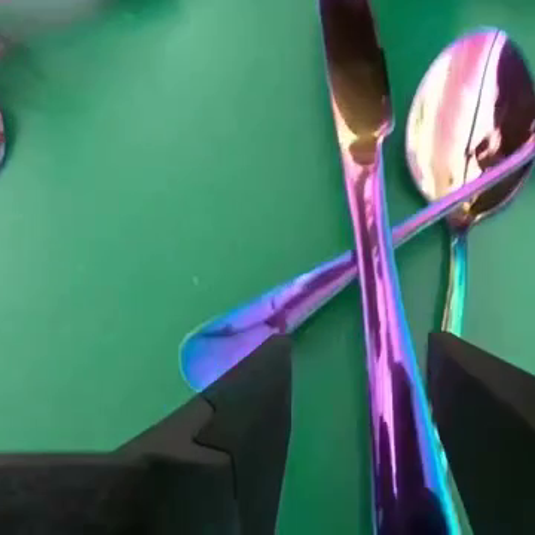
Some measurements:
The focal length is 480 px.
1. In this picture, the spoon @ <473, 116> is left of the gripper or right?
With respect to the fingers, the spoon @ <473, 116> is located on the right.
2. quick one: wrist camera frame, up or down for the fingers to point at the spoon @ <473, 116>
In the camera picture, the vertical way to aim at the spoon @ <473, 116> is up.
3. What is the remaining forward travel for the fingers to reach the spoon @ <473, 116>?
Counting only the direction the gripper points, the spoon @ <473, 116> is ahead of the jaw tips by 6.1 cm.
